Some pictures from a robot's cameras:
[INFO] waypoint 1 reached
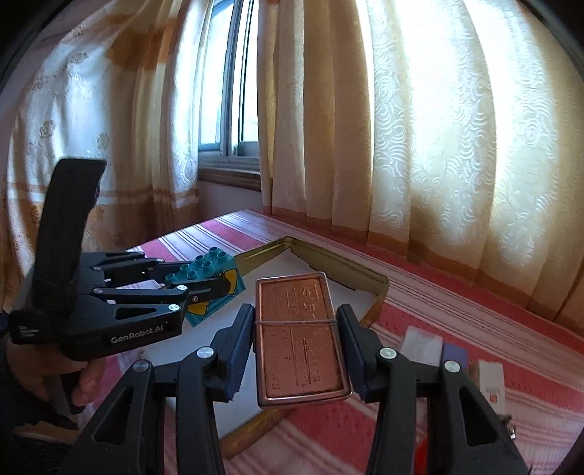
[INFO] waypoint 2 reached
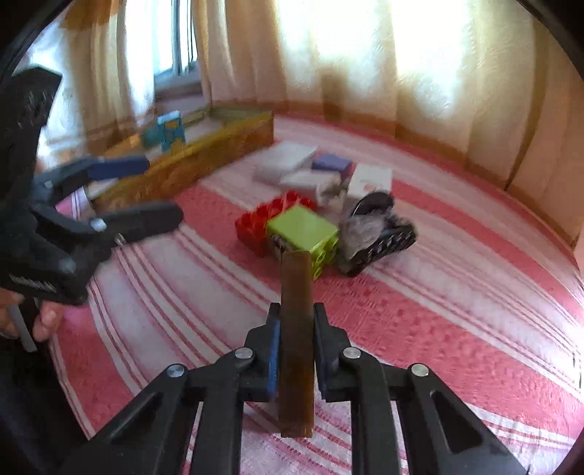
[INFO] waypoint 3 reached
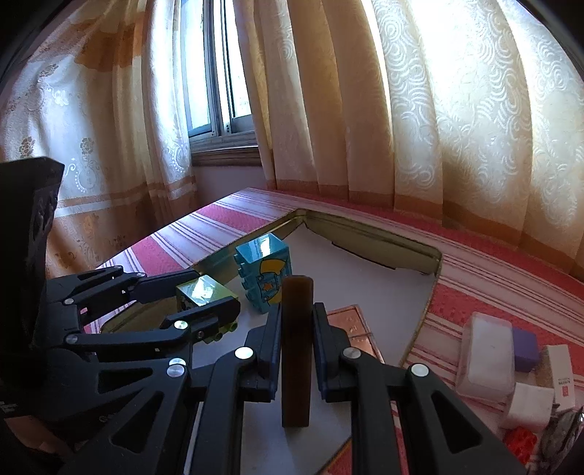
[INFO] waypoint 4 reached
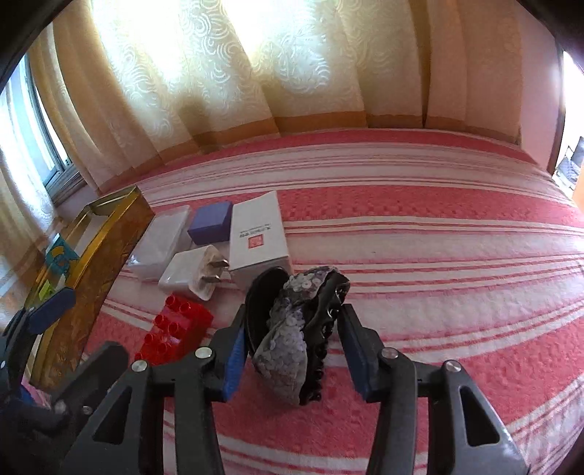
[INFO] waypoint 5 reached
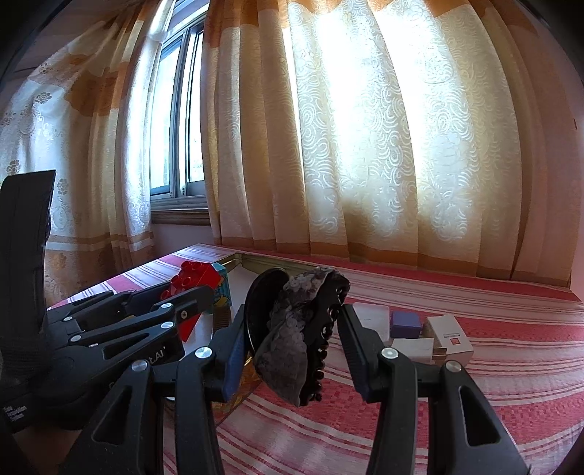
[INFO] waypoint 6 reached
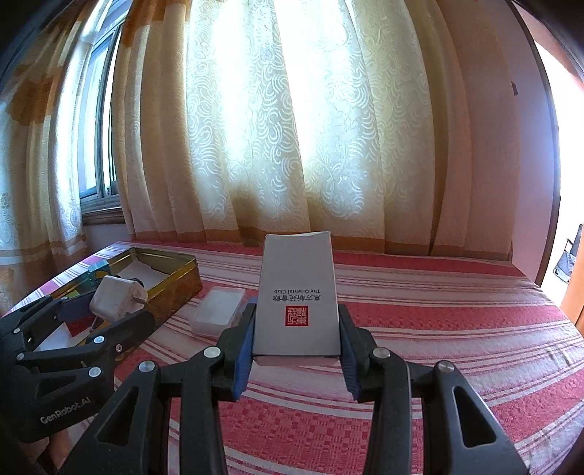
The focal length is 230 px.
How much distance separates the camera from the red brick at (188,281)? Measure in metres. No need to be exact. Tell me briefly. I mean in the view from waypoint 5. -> It's about 0.16m away.
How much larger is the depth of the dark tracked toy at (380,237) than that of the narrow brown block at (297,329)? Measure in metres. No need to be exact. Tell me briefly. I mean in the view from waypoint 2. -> 0.05m, approximately.
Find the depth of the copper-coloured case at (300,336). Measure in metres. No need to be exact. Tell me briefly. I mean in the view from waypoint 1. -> About 0.10m from the camera.
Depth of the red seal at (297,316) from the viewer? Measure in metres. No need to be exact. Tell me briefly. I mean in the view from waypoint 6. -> 0.10m.
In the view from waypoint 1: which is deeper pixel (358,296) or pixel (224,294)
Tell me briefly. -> Pixel (358,296) is further.
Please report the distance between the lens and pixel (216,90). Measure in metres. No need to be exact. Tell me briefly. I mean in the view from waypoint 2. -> Somewhere near 0.51m.
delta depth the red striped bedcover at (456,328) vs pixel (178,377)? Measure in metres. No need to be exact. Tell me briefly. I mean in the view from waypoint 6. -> Approximately 0.15m.
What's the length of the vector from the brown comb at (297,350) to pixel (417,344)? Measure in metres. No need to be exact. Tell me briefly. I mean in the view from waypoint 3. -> It comes to 0.13m.
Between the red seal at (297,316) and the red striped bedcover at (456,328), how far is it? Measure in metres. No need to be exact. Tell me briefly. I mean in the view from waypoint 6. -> Straight line: 0.24m.
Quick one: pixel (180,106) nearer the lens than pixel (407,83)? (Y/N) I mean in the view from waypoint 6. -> N
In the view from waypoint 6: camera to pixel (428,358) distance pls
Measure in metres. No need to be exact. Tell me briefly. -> It's 0.19m away.
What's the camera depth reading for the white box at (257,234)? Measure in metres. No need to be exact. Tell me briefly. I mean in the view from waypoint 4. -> It's about 0.15m away.
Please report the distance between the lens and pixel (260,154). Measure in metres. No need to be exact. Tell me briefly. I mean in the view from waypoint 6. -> Roughly 0.41m from the viewpoint.
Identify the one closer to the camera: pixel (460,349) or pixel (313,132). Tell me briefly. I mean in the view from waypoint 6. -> Pixel (460,349) sits closer.
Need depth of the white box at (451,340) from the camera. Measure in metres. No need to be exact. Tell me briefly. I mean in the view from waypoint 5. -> 0.19m.
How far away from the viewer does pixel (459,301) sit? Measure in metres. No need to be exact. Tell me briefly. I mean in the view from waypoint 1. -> 0.30m, roughly.
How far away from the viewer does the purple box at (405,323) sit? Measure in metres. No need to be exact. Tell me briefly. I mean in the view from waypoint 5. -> Its depth is about 0.24m.
